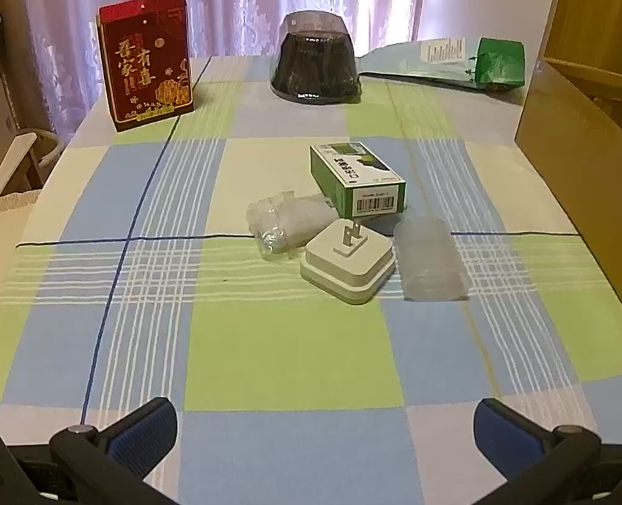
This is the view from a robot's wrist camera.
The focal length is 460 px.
Does the gap between the lens and the green box located at (356, 178) exceed 300 millimeters? Yes or no? yes
Does the gap between the lens and the bench located at (276, 353) exceed 600 millimeters? Yes or no? no
Does the gap between the lens and the white plug adapter located at (348, 264) exceed 490 millimeters? Yes or no? no
Does the gap between the lens and the dark dome-shaped container located at (317, 58) exceed 1000 millimeters? Yes or no? no
Does the gap between the lens and the green pouch located at (500, 63) exceed 1000 millimeters? Yes or no? no
Does the gap between the lens and point (597, 340) exceed 200 millimeters? Yes or no? yes
Camera distance of the red box located at (147, 60)? No need to be exact. 488 millimeters
Point (472, 210) is how far from the camera? No need to be exact. 442 millimeters
